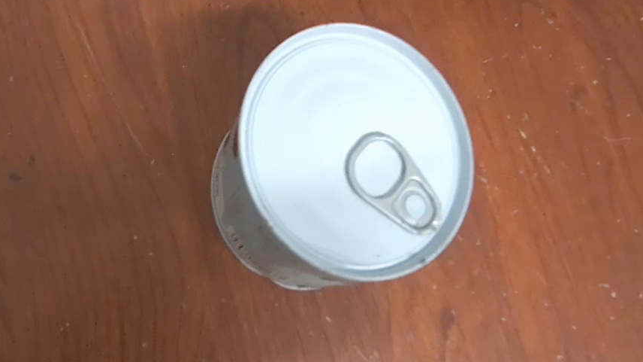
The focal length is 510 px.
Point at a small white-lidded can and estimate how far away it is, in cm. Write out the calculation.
Pixel: (341, 186)
Edges: (240, 115), (462, 219)
Size in pixels = √((462 − 240)² + (219 − 115)²) = 245 px
True size ≈ 7.4 cm
Depth = focal length × true size / size in pixels = 510 × 7.4 / 245 = 15.4 cm
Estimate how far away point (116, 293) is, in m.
0.18
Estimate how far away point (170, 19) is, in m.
0.22
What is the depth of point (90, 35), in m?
0.21
